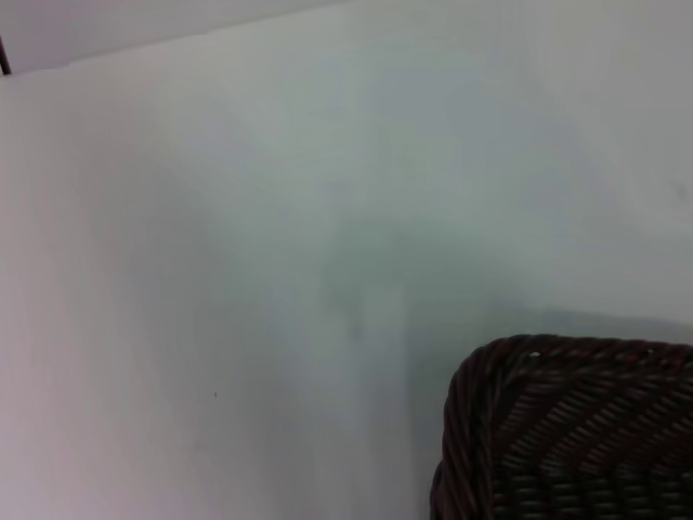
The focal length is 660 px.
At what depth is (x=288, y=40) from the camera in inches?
16.37

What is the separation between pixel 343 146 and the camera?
389 millimetres

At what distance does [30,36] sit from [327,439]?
0.873 ft

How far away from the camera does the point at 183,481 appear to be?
11.39 inches

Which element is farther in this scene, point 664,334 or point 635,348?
point 664,334

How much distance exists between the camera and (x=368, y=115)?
403mm

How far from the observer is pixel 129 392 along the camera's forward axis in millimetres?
301

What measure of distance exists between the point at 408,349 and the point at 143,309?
0.438 feet

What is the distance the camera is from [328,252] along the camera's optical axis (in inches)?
13.96

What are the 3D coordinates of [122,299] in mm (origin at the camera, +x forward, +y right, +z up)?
(319, -104, -18)

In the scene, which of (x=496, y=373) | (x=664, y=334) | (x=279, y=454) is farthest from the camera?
(x=664, y=334)

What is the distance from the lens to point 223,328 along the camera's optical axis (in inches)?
12.74

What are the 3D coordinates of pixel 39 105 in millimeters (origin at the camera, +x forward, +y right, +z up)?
(357, -161, 84)

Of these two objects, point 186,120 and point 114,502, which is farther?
point 186,120

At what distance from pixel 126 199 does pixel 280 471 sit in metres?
0.159

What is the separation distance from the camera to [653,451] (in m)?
0.303

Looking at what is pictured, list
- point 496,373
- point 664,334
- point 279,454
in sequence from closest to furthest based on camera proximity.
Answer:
point 496,373 → point 279,454 → point 664,334

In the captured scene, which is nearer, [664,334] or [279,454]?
[279,454]

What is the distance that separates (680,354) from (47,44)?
35.0 centimetres

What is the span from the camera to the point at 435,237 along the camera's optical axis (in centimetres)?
37.4

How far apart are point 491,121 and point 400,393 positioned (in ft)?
0.633

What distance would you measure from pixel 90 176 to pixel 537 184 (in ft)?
0.847

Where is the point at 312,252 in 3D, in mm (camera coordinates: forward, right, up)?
(352, -14, 5)
